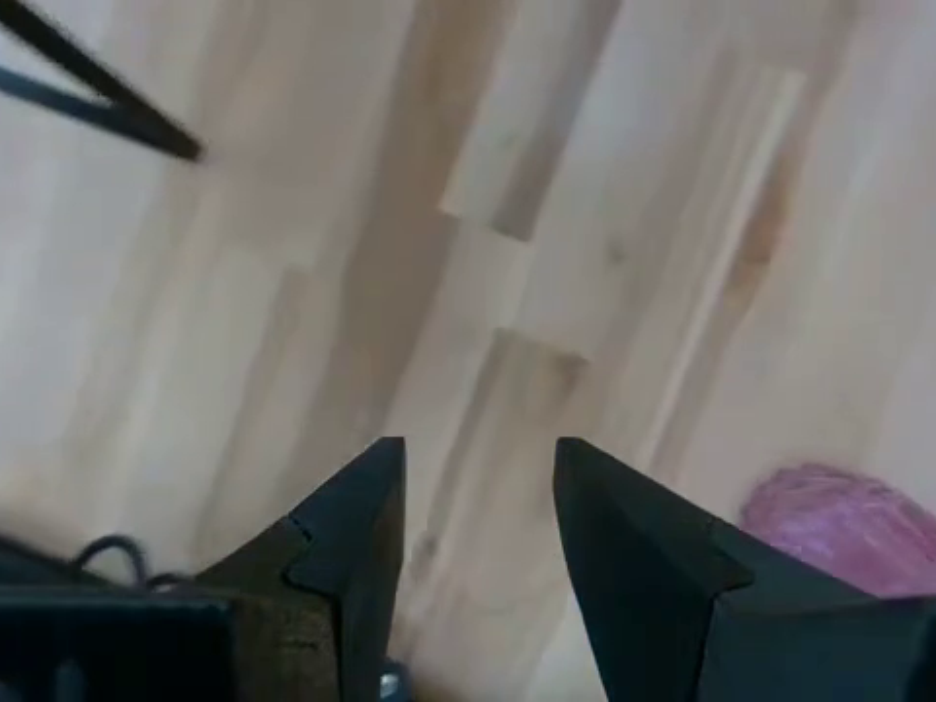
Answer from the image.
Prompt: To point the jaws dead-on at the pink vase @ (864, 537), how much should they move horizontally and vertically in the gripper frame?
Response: 18.7 cm to the right, then 12.0 cm down.

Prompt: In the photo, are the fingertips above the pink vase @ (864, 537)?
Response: Yes.

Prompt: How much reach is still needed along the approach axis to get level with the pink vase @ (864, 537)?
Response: Approximately 14.4 cm.

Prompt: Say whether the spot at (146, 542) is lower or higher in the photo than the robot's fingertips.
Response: Lower.

